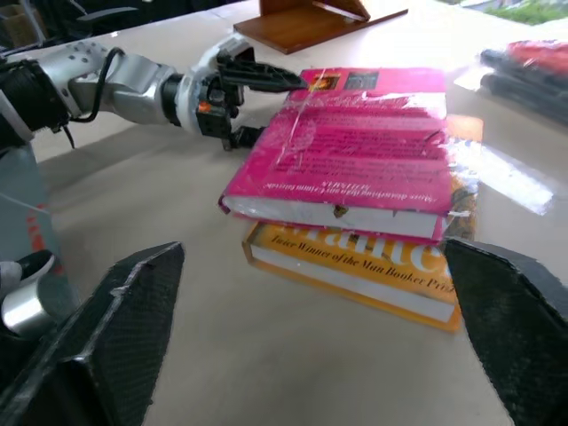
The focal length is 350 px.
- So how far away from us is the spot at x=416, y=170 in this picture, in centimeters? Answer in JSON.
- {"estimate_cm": 23.2}
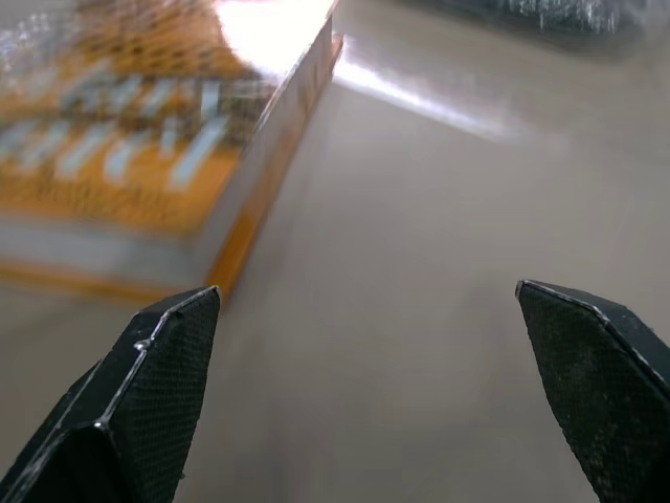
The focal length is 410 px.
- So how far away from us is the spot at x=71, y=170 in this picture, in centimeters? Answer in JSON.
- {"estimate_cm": 10.9}
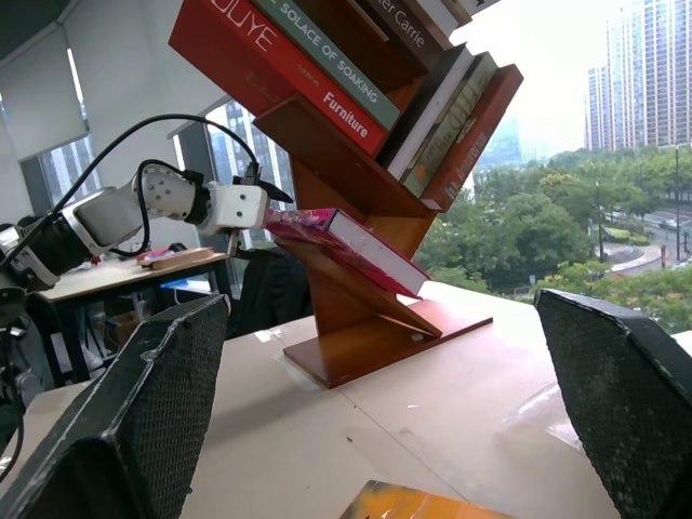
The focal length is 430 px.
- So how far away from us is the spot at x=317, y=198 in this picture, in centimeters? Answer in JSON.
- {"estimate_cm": 61.3}
